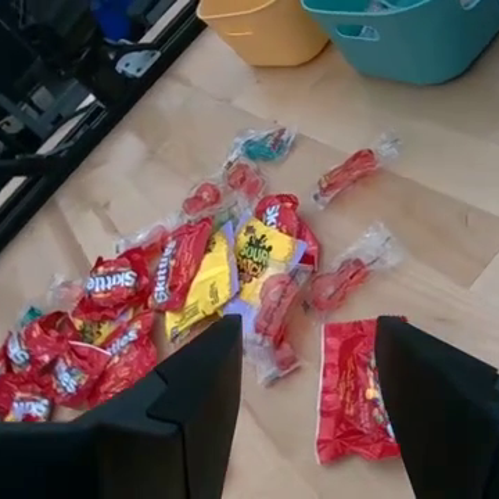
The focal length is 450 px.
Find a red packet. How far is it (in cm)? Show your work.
Pixel: (355, 431)
Edges: (345, 323), (358, 454)
Size in the image = √((358 − 345)² + (454 − 323)²) = 132 px
True size ≈ 7.5 cm
Depth = focal length × true size / size in the image = 450 × 7.5 / 132 = 25.6 cm
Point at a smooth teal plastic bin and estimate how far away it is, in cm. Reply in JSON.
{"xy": [413, 42], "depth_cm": 30.7}
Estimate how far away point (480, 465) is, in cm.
6.3
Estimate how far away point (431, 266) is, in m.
0.27
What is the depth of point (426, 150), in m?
0.32
